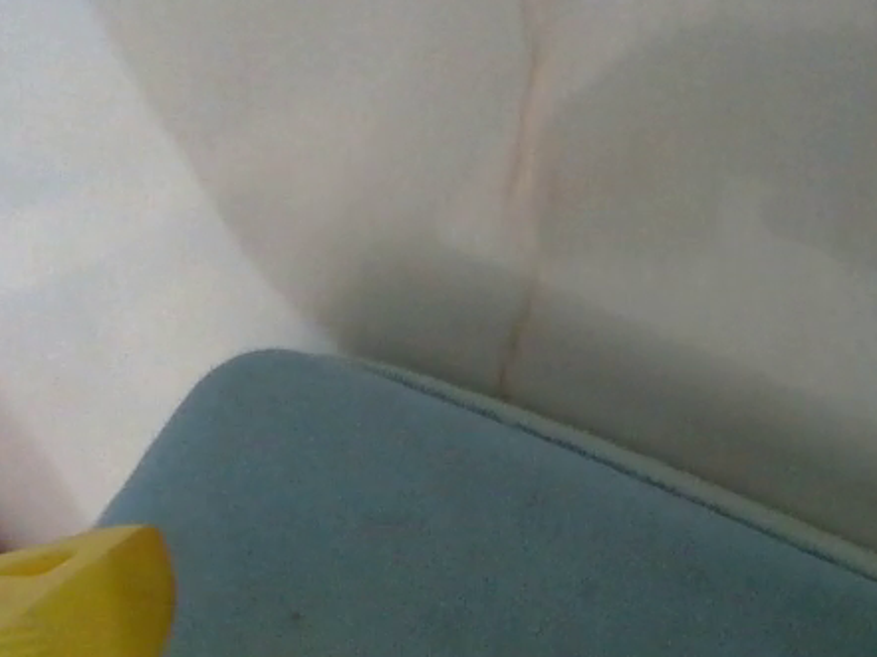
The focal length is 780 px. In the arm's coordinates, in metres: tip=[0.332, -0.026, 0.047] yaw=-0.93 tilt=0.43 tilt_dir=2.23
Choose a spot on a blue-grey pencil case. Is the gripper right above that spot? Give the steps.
Blue-grey pencil case: at (512, 588)
Going straight down, the gripper lands at: (558, 569)
Offset right in the picture ≈ -0.004 m
Offset up in the picture ≈ -0.001 m
Picture right, in the arm's axes = (cos(yaw), sin(yaw)) = (cos(-0.93), sin(-0.93)) = (0.598, -0.802)
Picture up, in the arm's axes = (-sin(yaw), cos(yaw)) = (0.802, 0.598)
Move = offset right × picture right + offset up × picture up = -0.004 × (0.598, -0.802) + (-0.001) × (0.802, 0.598) = (-0.003, 0.003) m
Goal = tip + move = (0.332, -0.026) + (-0.003, 0.003) = (0.329, -0.023) m
Distance to move = √((-0.003)² + 0.003²) = 0.004 m
Lined up (within 0.02 m)? 0.004 < 0.02, so yes
